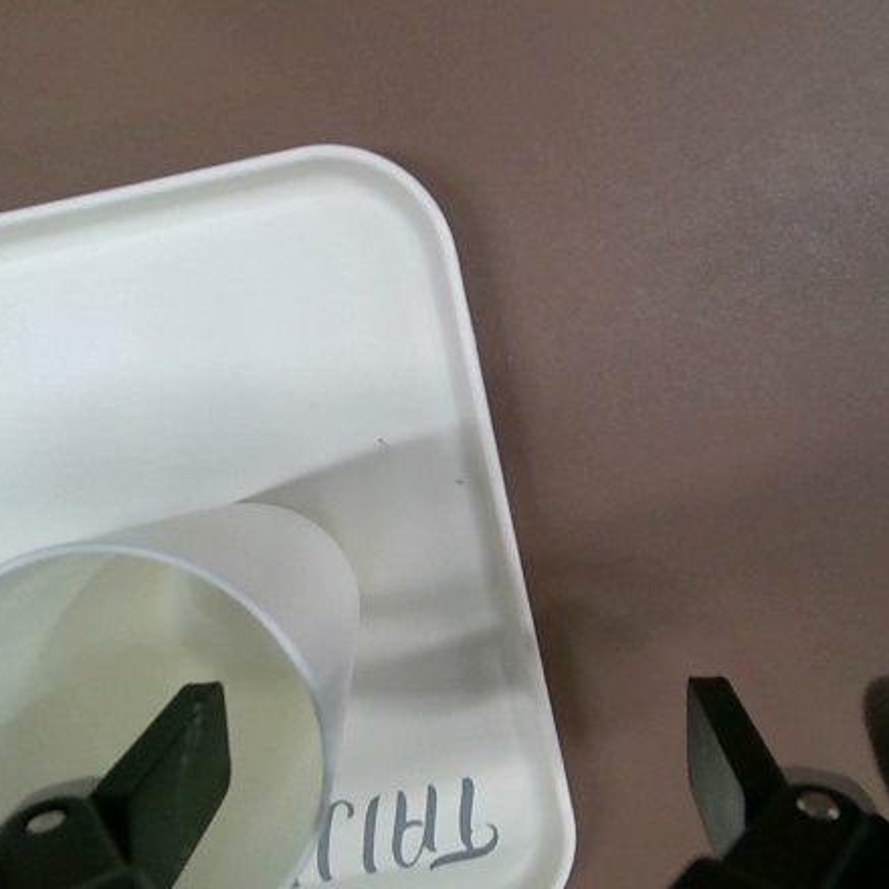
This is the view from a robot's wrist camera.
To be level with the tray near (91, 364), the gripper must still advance 5.7cm.
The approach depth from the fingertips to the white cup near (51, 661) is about 1.0cm.
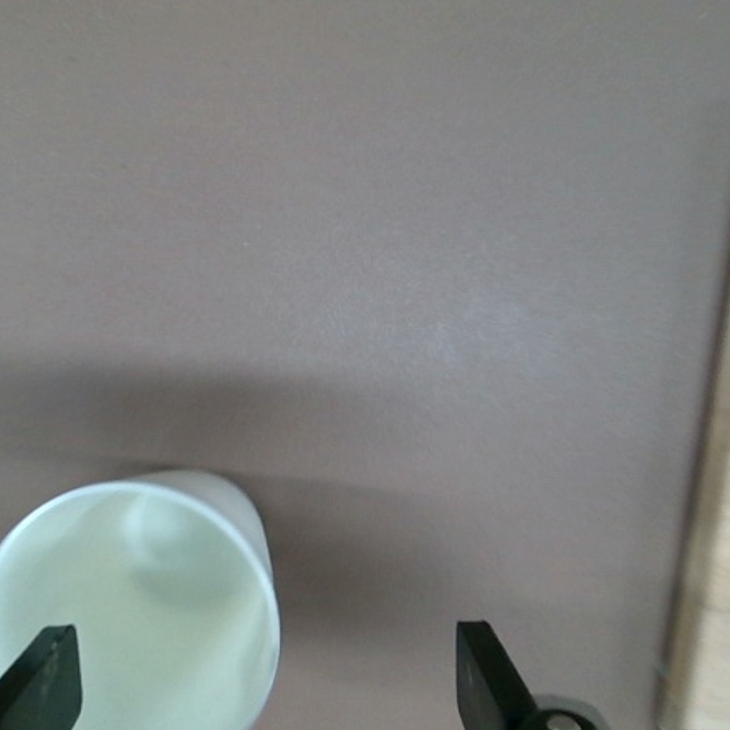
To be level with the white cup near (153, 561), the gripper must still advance 7.2cm.
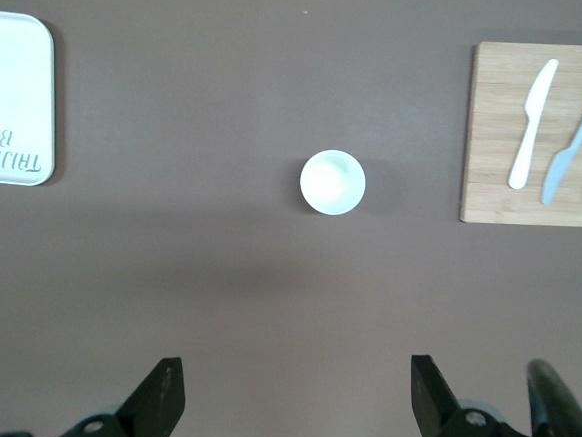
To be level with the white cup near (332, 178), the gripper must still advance 35.8cm.
